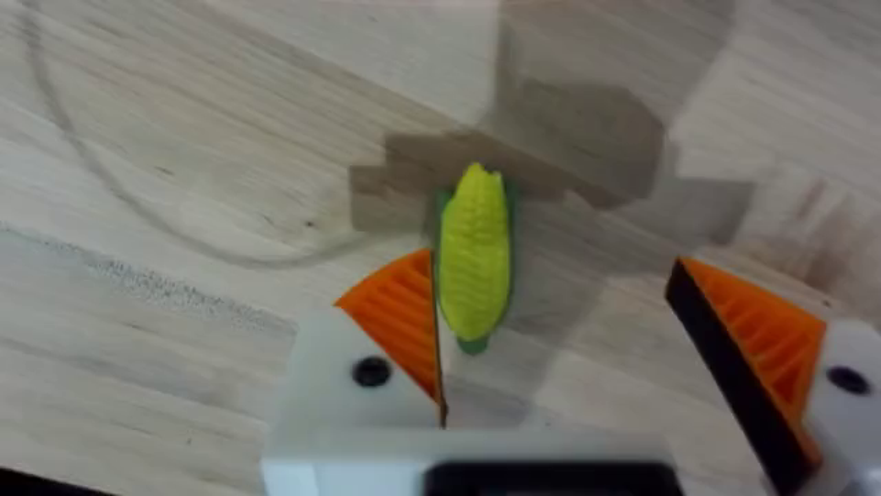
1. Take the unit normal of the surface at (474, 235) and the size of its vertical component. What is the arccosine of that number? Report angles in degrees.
17 degrees.
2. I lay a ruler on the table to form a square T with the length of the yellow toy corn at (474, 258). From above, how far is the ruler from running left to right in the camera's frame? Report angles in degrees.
4 degrees.
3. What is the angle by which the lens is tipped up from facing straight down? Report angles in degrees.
32 degrees.
